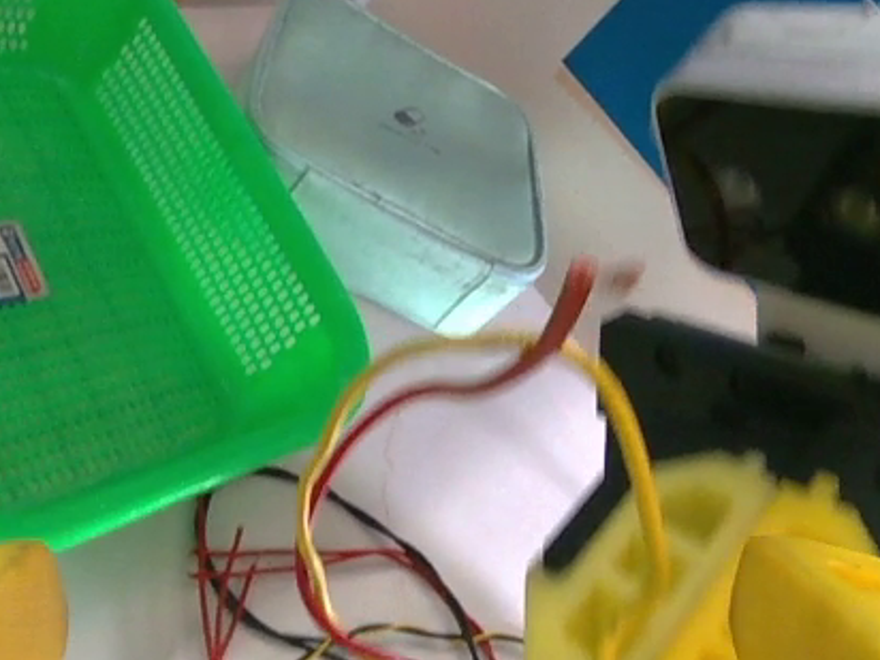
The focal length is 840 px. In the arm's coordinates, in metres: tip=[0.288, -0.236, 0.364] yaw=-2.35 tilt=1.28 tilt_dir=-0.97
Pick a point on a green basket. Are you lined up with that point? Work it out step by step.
Green basket: at (95, 319)
Spot straight below the gripper: below the picture
Offset right in the picture ~ -0.001 m
Offset up in the picture ~ 0.287 m
Picture right, in the arm's axes = (cos(yaw), sin(yaw)) = (cos(-2.35), sin(-2.35)) = (-0.703, -0.711)
Picture up, in the arm's axes = (-sin(yaw), cos(yaw)) = (0.711, -0.703)
Move = offset right * picture right + offset up * picture up = -0.001 * (-0.703, -0.711) + 0.287 * (0.711, -0.703) = (0.205, -0.201) m
Goal = tip + move = (0.288, -0.236) + (0.205, -0.201) = (0.493, -0.437) m
Length of the move = sqrt(0.205**2 + (-0.201)**2) = 0.287 m
Lined up (within 0.02 m)? 0.287 >= 0.02, so no
